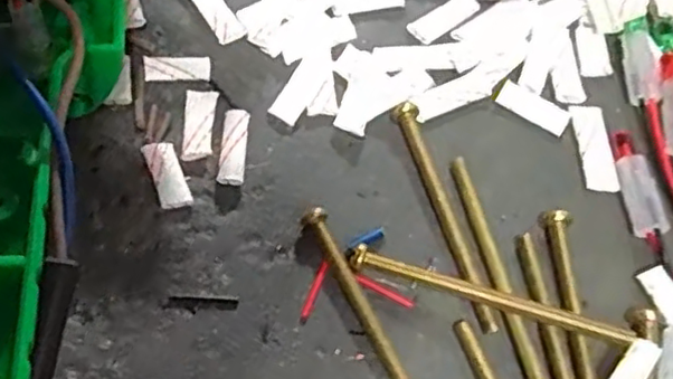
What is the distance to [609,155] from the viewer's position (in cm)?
17.9

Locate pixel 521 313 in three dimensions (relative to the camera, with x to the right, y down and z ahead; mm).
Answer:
(37, 26, 153)

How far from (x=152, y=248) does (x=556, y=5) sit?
0.124 meters

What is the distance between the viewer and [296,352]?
0.478 feet

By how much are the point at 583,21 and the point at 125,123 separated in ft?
0.400

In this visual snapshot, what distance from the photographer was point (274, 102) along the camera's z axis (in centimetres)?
17.4

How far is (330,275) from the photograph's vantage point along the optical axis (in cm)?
15.4

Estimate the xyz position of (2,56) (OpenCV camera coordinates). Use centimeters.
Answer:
(-7.6, -3.0, 14.9)

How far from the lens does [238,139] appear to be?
16.5 centimetres

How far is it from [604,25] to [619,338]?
8.6 centimetres

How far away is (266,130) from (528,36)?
0.072m

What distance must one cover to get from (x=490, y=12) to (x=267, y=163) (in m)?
0.074

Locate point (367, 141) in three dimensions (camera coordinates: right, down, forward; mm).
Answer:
(6, -12, 174)

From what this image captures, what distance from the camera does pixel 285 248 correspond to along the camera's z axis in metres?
0.158

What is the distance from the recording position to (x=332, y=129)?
0.173m

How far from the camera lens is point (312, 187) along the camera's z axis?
0.166 m

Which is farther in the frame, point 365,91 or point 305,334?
point 365,91

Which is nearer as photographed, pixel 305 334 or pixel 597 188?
pixel 305 334

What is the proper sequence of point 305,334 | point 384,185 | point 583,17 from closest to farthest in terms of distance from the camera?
point 305,334, point 384,185, point 583,17

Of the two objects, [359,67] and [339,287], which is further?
[359,67]

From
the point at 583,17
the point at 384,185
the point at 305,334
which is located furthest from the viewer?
the point at 583,17

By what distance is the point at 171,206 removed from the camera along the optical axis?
155 millimetres
